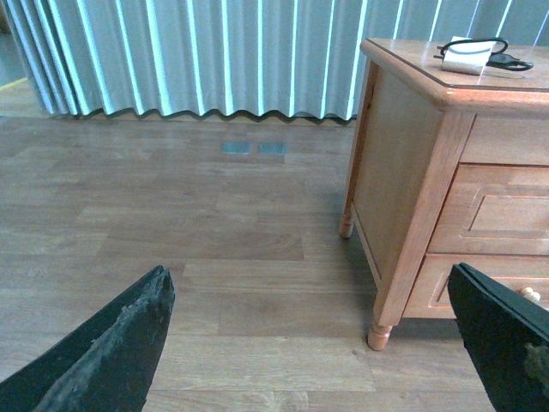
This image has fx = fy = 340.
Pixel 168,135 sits one hundred seventy-four centimetres from the camera.
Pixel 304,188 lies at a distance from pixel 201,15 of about one hundred three centimetres.
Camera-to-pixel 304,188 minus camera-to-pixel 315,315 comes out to fifty-two centimetres.
